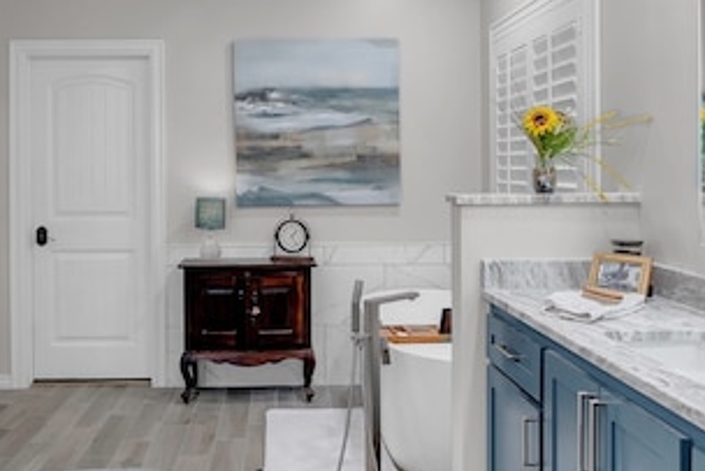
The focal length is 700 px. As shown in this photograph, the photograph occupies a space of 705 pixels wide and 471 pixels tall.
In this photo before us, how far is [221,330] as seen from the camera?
13.5 feet

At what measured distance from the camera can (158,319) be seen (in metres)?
4.36

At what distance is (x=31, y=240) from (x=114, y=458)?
164 centimetres

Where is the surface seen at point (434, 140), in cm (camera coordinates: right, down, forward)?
(49, -62, 460)

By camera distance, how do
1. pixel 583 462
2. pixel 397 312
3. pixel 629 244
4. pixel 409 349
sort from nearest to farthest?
1. pixel 583 462
2. pixel 629 244
3. pixel 409 349
4. pixel 397 312

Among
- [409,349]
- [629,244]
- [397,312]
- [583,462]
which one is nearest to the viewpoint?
[583,462]

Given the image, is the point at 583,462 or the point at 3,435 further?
the point at 3,435

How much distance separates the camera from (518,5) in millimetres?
3832

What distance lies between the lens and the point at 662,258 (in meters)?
2.56

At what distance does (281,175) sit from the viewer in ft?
14.5

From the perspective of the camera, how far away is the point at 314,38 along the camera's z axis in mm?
4387

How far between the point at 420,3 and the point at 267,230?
1.74 m

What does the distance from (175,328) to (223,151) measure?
116 centimetres

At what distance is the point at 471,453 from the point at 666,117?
1.33 metres

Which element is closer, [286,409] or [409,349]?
[409,349]

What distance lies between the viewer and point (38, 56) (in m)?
4.11

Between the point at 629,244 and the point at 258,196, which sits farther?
the point at 258,196

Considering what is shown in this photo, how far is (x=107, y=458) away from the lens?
3289 millimetres

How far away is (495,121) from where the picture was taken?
4.34 metres

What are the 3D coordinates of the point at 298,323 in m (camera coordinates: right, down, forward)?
(-0.35, 0.51, 4.20)

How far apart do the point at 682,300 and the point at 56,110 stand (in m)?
3.52

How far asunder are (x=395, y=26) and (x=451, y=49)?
384mm

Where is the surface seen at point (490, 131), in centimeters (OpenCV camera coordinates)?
(80, -65, 445)
